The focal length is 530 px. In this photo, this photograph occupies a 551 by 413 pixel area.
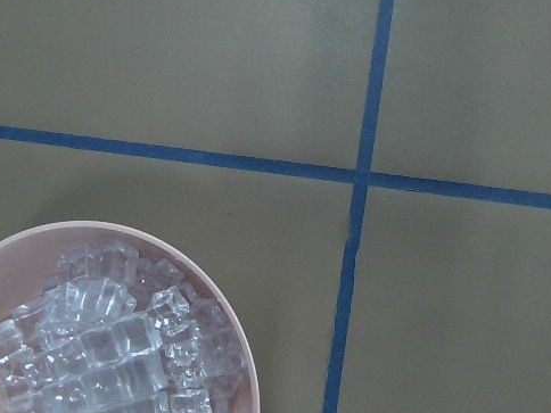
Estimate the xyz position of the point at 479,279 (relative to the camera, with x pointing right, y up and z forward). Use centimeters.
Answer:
(14.0, -5.0, 36.4)

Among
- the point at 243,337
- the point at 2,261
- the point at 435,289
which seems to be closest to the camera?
the point at 243,337

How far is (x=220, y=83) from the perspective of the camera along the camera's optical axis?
1.284ft

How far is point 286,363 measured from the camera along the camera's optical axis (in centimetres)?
36.8

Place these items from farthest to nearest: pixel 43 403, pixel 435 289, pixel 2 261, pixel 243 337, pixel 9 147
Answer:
1. pixel 9 147
2. pixel 435 289
3. pixel 43 403
4. pixel 2 261
5. pixel 243 337

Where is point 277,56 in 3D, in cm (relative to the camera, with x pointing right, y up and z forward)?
(0.1, 11.0, 39.0)

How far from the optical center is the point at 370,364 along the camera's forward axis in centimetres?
36.4

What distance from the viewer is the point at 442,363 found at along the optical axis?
0.361m

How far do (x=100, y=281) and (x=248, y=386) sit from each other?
0.368 ft

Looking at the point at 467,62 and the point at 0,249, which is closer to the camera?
the point at 0,249

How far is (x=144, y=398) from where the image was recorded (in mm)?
316

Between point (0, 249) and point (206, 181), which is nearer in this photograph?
point (0, 249)

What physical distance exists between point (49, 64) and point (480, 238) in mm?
344

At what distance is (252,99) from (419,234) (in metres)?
0.154

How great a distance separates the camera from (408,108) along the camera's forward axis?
0.379m

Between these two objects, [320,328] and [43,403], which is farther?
[320,328]

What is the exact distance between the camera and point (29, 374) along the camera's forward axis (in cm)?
33.4

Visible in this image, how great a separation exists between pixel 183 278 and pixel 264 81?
0.521ft

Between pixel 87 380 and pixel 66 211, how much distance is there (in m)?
0.133

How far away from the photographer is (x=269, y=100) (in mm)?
387

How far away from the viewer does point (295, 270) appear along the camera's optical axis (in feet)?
1.226

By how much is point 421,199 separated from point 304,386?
0.505 ft

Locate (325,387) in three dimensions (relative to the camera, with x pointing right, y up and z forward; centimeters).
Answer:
(3.4, -12.6, 36.4)
